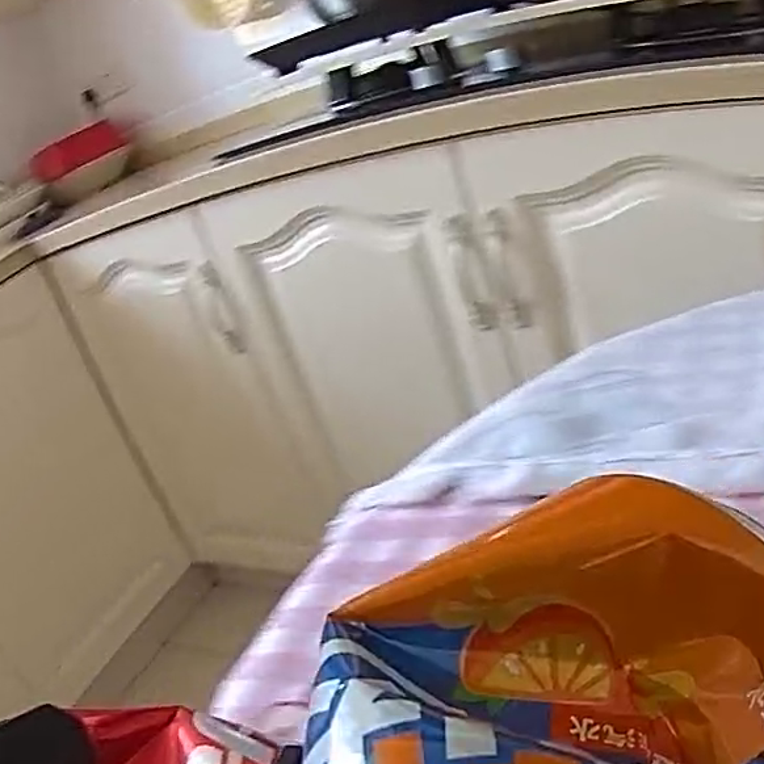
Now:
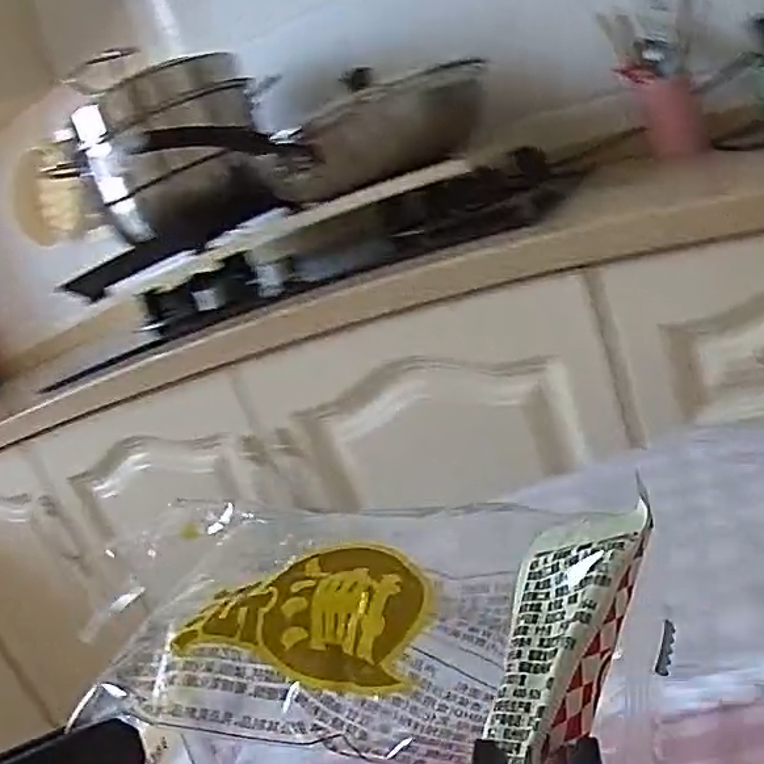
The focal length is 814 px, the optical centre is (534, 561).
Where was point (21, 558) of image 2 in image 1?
[164, 332]
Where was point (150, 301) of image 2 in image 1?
[342, 81]
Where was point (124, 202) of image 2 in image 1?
out of view
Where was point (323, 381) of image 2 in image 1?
[552, 167]
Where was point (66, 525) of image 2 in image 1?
[225, 297]
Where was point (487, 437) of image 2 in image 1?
[718, 249]
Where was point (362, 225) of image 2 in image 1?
[585, 32]
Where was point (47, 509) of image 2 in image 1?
[206, 279]
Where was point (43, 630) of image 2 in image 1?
[174, 410]
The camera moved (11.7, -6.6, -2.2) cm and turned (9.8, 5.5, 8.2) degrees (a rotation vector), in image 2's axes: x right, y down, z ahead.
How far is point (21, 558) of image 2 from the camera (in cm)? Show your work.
In image 1: (164, 332)
Lens distortion: too large to triangulate
Estimated depth ≈ 111.6 cm
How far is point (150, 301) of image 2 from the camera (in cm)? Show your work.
In image 1: (342, 81)
Lens distortion: too large to triangulate
Estimated depth ≈ 105.1 cm
